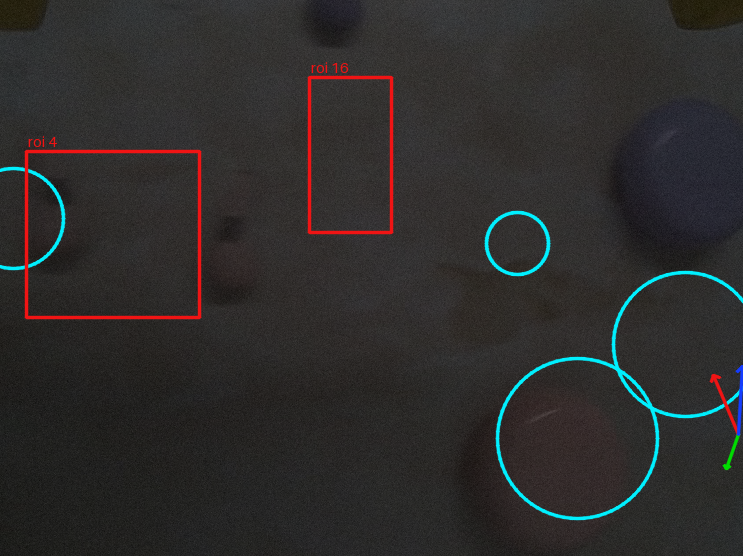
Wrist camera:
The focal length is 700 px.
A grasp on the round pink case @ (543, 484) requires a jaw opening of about 5.3 cm.
